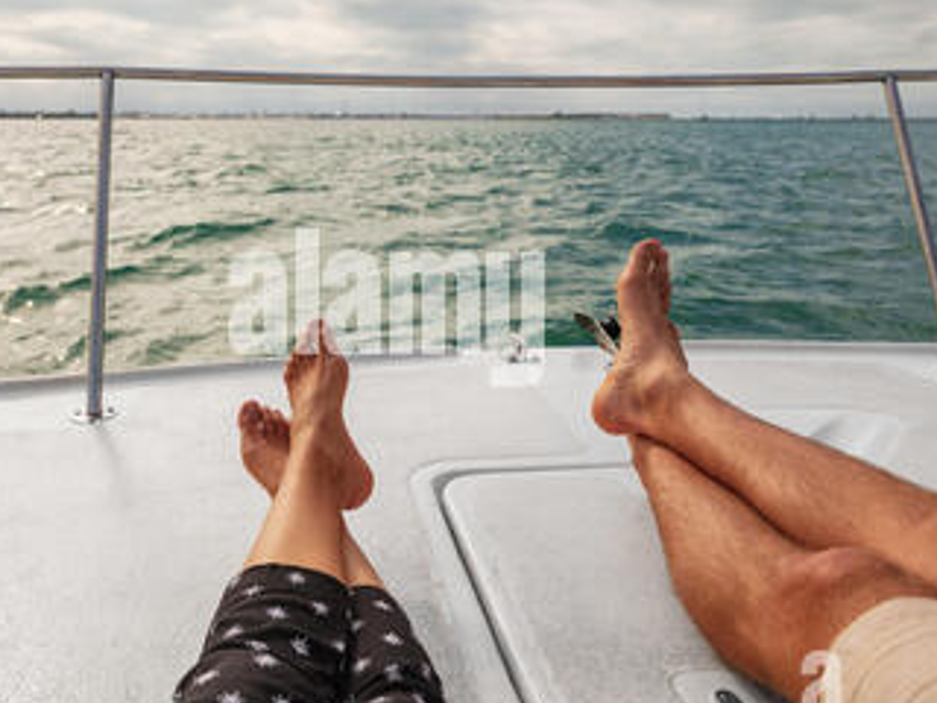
Input: please estimate depth for the patterned leggings @ [308, 675]
[metres] Just the number.
Output: 0.682
Input: Length of the stainless steel railing post @ [101, 259] (longest side)? [metres] Just the number.
Output: 0.641
Input: Length of the straight line joining the deck hatch @ [595, 616] and the stainless steel railing post @ [101, 259]? [metres] Just the number.
Output: 1.023
Input: For a two-finger grasp, how wide is the stainless steel railing post @ [101, 259]? [metres] Just the number.
Output: 0.027
Input: Who's closer to the camera, the stainless steel railing post @ [101, 259] or the deck hatch @ [595, 616]?
Output: deck hatch
